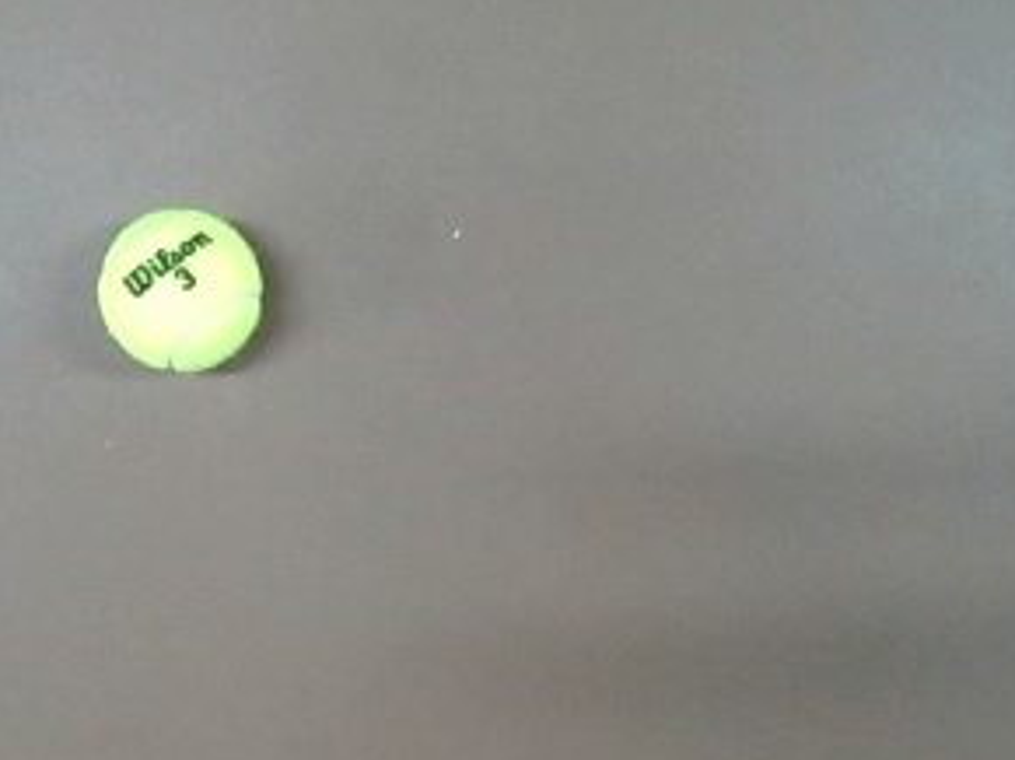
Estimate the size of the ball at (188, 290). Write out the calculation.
Actual size ≈ 6.6 cm
Opposite edges: (99, 290), (260, 290)
Size in the image = 260 − 99 = 161 px
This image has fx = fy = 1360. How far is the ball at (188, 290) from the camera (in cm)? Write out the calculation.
Depth = focal length × actual size ÷ size in the image = 1360 × 6.6 ÷ 161 = 55.8 cm
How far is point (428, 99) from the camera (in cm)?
59.8
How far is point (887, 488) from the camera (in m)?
0.62
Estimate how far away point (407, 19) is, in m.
0.59
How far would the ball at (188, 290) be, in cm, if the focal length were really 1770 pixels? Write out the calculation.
Depth = focal length × actual size ÷ size in the image = 1770 × 6.6 ÷ 161 = 72.6 cm
